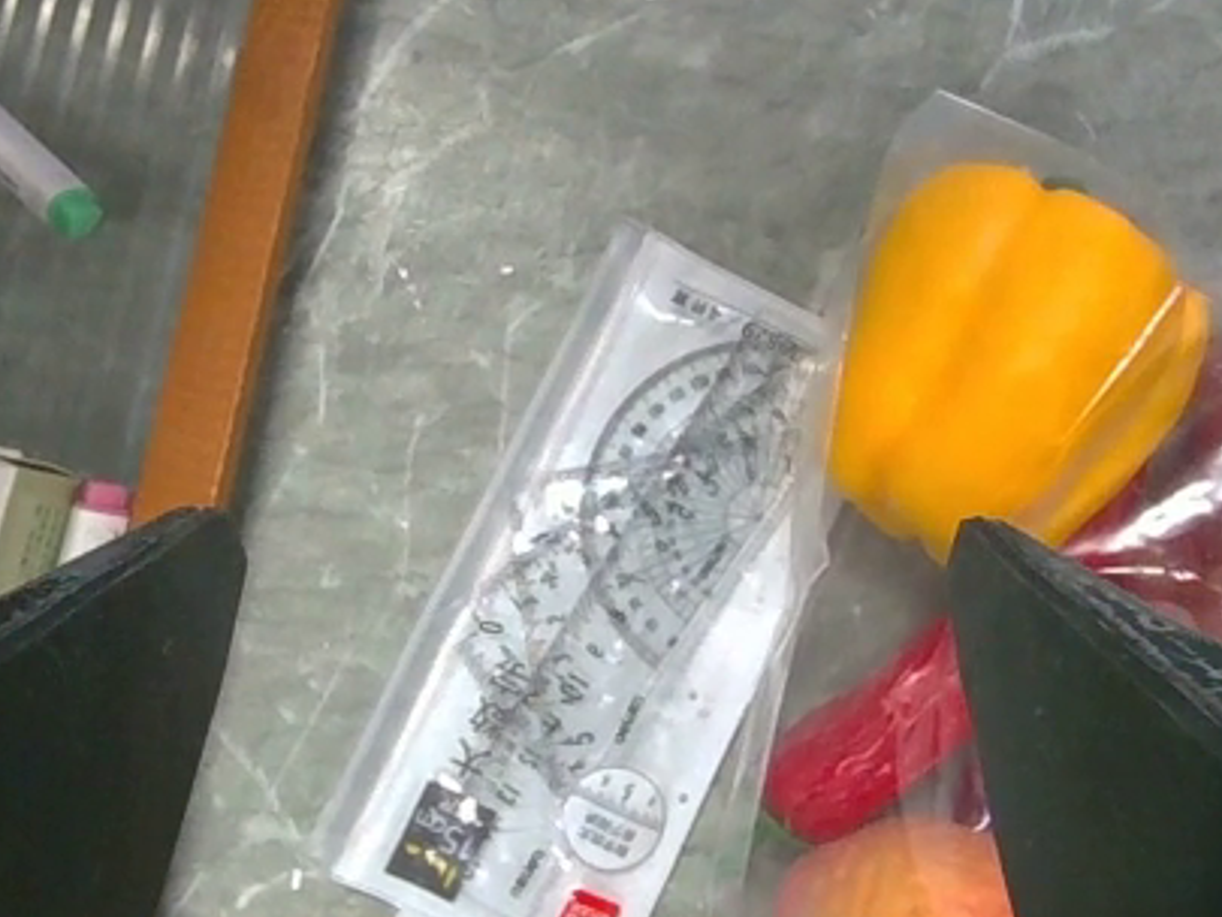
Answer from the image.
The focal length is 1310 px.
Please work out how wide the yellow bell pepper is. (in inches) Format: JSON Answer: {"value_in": 2.8}
